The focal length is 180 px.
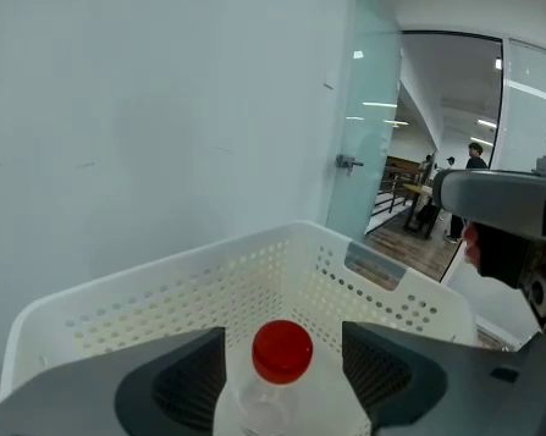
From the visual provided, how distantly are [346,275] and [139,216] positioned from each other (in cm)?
64.5

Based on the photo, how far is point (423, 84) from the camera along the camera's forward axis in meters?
2.557

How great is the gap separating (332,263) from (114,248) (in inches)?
26.93

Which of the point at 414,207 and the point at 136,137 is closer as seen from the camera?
the point at 136,137

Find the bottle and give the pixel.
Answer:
(260, 409)

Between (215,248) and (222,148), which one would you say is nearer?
(215,248)

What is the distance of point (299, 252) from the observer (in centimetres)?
29.8

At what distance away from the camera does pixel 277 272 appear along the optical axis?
30.8 centimetres

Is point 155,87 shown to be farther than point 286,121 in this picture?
No

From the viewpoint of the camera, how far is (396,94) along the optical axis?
1.451 metres

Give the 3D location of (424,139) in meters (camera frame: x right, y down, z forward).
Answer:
(4.496, -2.483, 4.383)

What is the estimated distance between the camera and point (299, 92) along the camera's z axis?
0.817 m

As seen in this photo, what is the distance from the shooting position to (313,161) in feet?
3.446

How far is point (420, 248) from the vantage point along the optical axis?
2378mm

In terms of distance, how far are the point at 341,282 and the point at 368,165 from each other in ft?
4.940

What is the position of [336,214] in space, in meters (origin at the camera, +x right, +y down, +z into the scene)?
(0.472, -0.032, 1.325)

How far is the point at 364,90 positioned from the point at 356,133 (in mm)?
327

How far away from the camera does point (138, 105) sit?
0.451m
